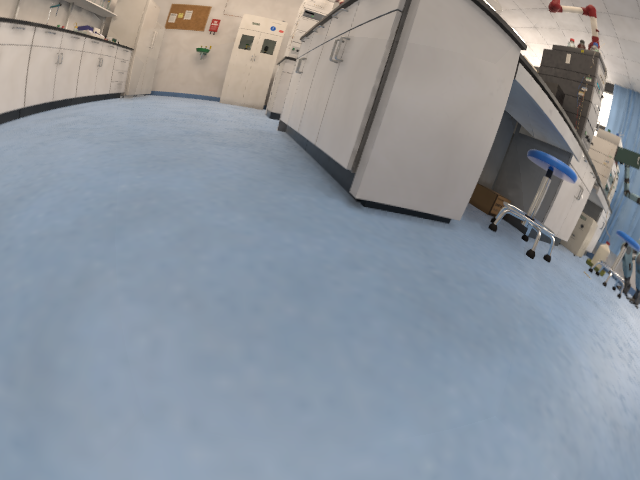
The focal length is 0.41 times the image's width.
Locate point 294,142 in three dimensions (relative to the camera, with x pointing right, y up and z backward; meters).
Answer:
(-0.166, 0.633, -1.606)

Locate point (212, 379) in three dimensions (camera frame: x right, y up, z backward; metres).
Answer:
(-0.104, -0.135, -0.212)

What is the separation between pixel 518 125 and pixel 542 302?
1.677m

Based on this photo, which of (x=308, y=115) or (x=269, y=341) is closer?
(x=269, y=341)

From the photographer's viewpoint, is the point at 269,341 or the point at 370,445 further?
the point at 269,341

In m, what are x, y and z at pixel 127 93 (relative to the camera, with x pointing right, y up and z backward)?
(-3.048, 2.320, -2.863)

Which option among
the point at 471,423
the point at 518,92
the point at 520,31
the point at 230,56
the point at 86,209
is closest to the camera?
the point at 471,423

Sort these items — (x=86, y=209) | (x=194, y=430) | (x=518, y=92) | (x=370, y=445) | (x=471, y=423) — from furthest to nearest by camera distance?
(x=518, y=92)
(x=86, y=209)
(x=471, y=423)
(x=370, y=445)
(x=194, y=430)

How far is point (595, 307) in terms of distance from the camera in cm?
70.9

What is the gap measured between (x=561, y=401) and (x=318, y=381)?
0.446m

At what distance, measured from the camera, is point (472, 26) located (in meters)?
0.520

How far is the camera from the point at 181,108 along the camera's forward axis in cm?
224.8

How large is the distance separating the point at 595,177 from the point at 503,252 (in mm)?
1937

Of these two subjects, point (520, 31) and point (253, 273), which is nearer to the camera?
point (253, 273)

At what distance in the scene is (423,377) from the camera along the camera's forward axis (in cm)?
27.9

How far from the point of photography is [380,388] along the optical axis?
25.5cm

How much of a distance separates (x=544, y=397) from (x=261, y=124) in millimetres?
2466

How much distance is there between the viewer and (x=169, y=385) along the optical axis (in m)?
0.188

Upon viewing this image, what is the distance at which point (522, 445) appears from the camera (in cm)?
18.6

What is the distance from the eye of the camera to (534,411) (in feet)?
0.772

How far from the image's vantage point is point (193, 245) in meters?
0.387

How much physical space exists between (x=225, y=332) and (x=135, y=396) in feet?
0.413

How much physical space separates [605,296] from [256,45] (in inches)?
233.04
